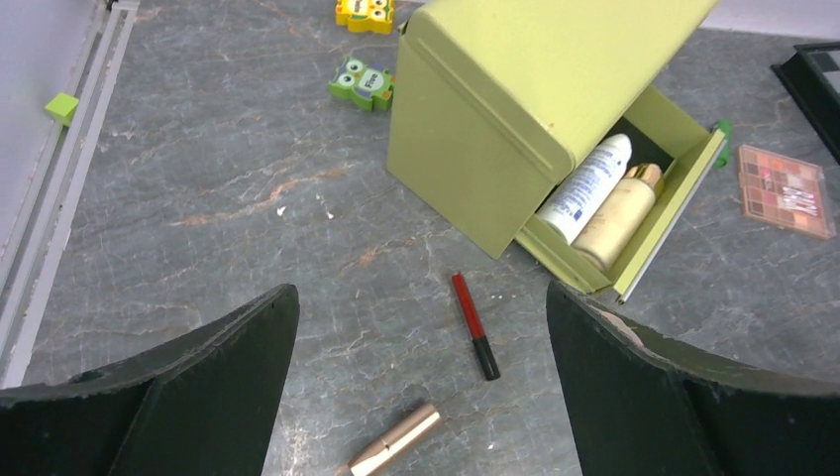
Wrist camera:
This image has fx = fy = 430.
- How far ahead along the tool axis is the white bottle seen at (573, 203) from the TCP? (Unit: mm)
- Around 197mm to go.
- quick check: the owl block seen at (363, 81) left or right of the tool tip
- The owl block seen at (363, 81)? left.
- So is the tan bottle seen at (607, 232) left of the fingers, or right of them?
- Pretty sure it's right.
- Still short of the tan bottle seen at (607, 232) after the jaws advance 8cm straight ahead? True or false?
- true
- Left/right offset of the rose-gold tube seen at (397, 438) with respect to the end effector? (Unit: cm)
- It comes to 2.1cm to the left.
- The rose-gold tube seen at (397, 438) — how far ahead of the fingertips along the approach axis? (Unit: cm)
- 1.2cm forward.
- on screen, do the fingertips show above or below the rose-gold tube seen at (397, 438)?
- The fingertips appear above the rose-gold tube seen at (397, 438) in the image.
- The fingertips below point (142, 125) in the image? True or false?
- True.
